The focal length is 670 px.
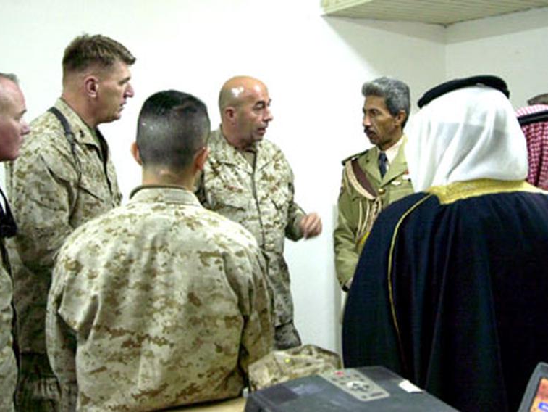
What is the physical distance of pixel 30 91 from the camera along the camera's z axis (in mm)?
3192

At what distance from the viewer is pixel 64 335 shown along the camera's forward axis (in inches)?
70.2

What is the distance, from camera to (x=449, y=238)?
1562 millimetres

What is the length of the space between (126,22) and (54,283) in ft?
6.78

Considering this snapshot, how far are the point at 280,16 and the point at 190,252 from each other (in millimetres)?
2651

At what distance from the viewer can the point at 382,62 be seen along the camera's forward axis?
4437mm

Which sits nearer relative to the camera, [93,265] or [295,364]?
[295,364]

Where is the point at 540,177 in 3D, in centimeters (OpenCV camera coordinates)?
(79, -8, 199)

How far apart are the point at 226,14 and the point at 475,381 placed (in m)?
2.79

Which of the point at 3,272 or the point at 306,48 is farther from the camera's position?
the point at 306,48

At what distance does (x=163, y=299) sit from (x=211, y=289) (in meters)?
0.12

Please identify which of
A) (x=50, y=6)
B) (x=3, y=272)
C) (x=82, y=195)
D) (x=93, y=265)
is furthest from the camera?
(x=50, y=6)

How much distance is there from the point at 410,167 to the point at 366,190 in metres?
1.41

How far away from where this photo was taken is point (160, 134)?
1.72m

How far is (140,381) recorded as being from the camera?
1.69 meters

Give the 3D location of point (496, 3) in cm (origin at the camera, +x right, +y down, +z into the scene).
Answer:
(133, -121, 403)

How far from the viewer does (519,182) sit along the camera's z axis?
5.47 ft

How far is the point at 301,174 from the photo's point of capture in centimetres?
414

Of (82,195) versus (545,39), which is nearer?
(82,195)

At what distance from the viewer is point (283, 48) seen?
402 cm

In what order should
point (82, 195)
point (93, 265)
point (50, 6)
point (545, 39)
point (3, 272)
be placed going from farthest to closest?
point (545, 39), point (50, 6), point (82, 195), point (3, 272), point (93, 265)

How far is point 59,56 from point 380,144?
5.30 ft

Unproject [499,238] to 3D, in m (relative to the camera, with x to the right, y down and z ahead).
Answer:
(0.52, 0.07, 1.56)
